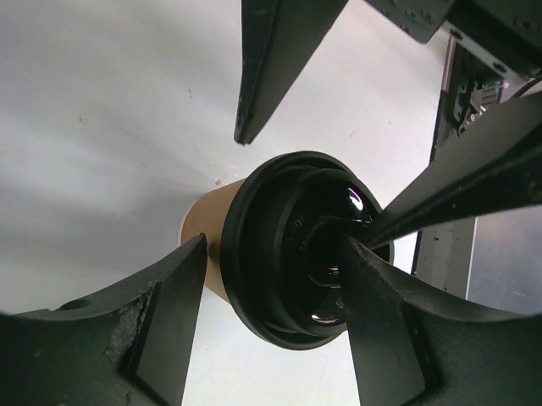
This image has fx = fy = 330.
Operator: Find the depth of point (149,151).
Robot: 195mm.
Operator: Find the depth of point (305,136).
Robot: 270mm.
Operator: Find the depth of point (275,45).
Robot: 105mm.
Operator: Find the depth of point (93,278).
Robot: 175mm.
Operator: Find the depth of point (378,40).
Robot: 335mm.
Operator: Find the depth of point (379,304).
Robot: 90mm.
